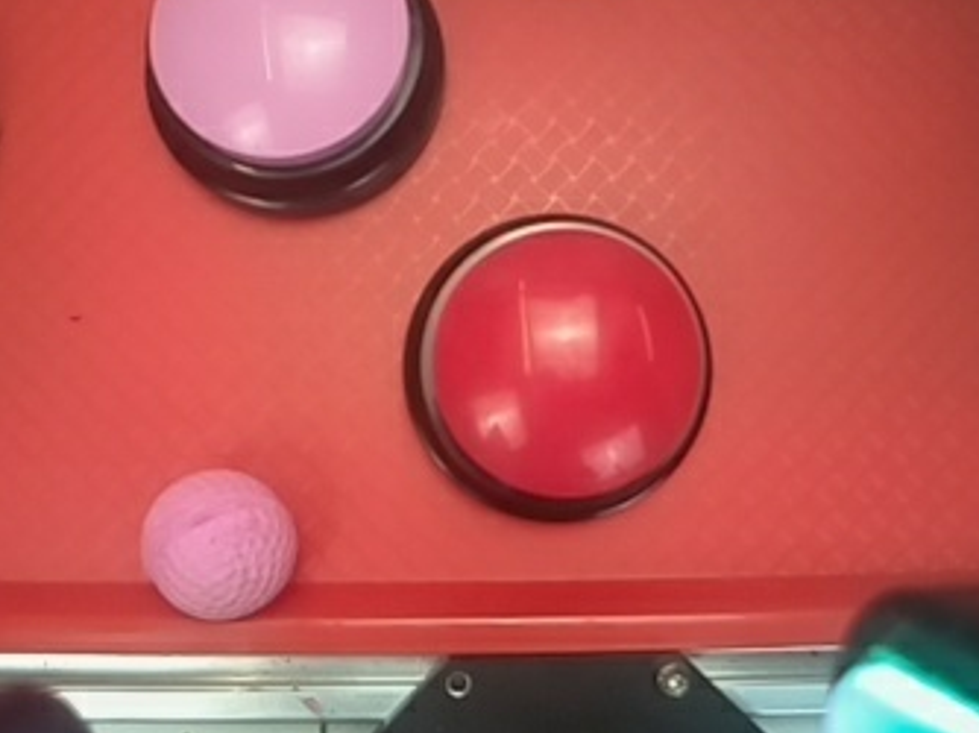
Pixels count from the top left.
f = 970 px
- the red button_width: 3.1 inches
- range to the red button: 9.7 inches
